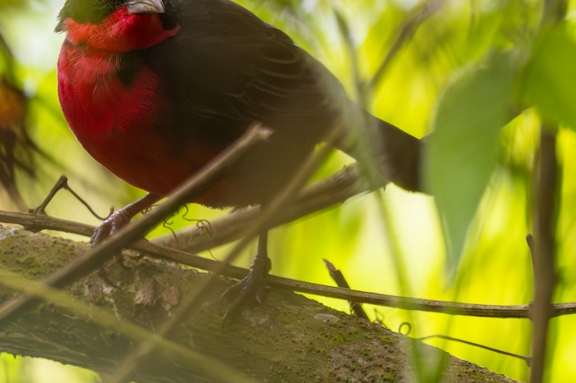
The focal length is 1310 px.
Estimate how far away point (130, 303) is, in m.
0.49
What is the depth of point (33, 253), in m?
0.51
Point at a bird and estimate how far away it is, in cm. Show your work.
Position in the image: (201, 93)
Edge pixels: (56, 27), (420, 187)
Apparent size = sqrt((420 - 56)^2 + (187 - 27)^2) = 398 px
Actual size: about 15.5 cm
Depth = focal length * actual size / apparent size = 1310 * 15.5 / 398 = 51.0 cm
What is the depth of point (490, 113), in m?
0.26
